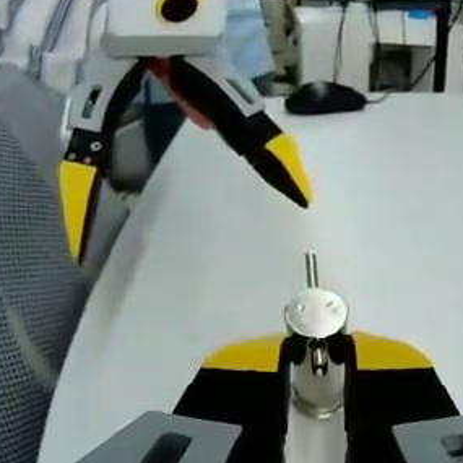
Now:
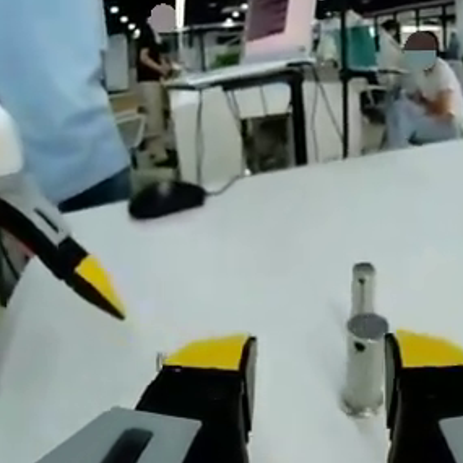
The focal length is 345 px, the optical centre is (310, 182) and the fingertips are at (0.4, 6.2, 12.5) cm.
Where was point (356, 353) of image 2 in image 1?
out of view
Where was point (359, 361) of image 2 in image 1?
out of view
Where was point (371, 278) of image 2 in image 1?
out of view
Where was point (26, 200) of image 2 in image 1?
[217, 68]
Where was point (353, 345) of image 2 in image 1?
out of view
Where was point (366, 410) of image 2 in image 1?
out of view
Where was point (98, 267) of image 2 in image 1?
[290, 146]
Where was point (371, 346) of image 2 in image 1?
out of view
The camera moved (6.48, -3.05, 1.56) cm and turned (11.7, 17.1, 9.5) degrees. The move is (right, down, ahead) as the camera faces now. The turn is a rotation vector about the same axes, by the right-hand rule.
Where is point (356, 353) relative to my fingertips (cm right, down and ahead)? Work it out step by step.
In image 1: out of view, so can't triangulate
Depth: about 13.7 cm
Right of the camera: about 2.0 cm
Down from the camera: about 7.5 cm
Offset = (right, down, depth) - fingertips = (2.0, 7.5, 13.7) - (0.4, 6.2, 12.5) = (1.6, 1.3, 1.2) cm
Would the fingertips close on that exact spot? maybe
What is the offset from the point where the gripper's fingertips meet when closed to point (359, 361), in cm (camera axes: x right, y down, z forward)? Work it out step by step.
In image 1: out of view, so can't triangulate
Depth: about 13.9 cm
Right of the camera: about 2.2 cm
Down from the camera: about 8.0 cm
Offset = (right, down, depth) - fingertips = (2.2, 8.0, 13.9) - (0.4, 6.2, 12.5) = (1.8, 1.8, 1.4) cm
Would the fingertips close on that exact spot? no
